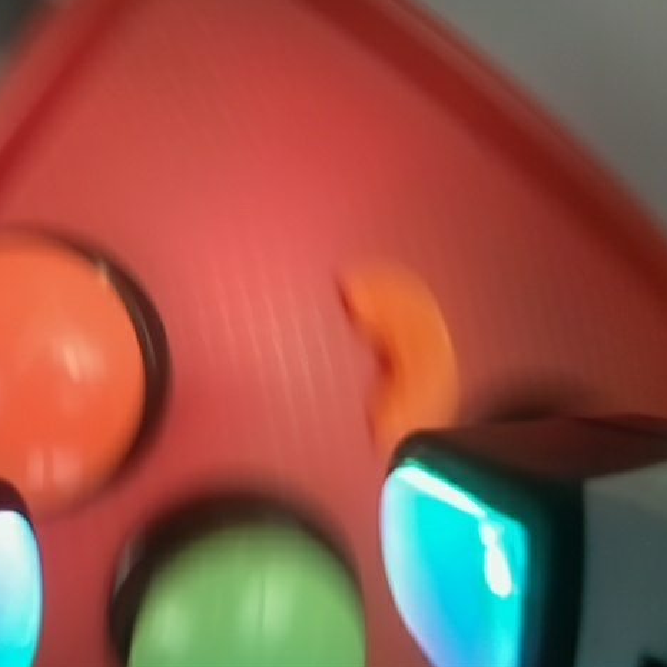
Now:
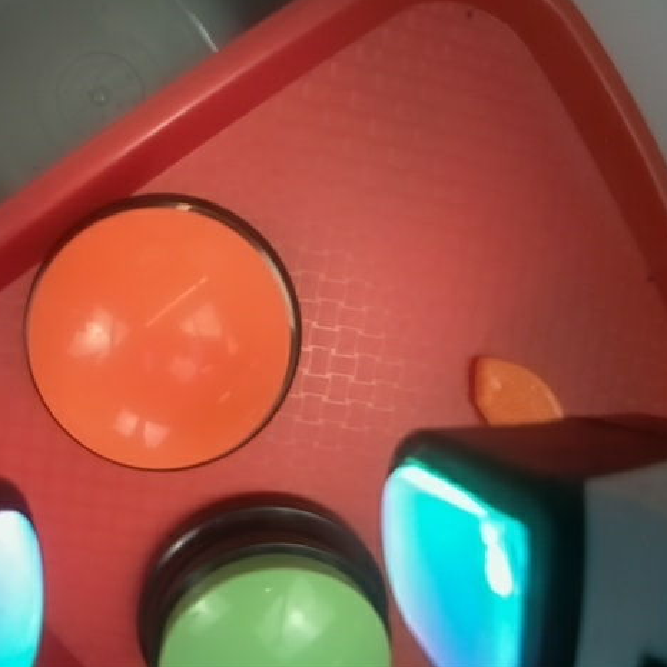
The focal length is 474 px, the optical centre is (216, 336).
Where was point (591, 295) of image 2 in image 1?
[413, 219]
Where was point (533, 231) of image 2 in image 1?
[334, 185]
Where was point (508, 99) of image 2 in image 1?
[268, 82]
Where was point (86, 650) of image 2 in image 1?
out of view
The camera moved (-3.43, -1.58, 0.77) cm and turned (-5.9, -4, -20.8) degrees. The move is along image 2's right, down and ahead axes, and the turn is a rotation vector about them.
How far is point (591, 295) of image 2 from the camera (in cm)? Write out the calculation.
Same point in image 1: (413, 219)
Lens distortion: too large to triangulate
Depth: about 16.3 cm
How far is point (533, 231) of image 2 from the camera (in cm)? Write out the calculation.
Same point in image 1: (334, 185)
Lens distortion: too large to triangulate
Depth: about 16.0 cm
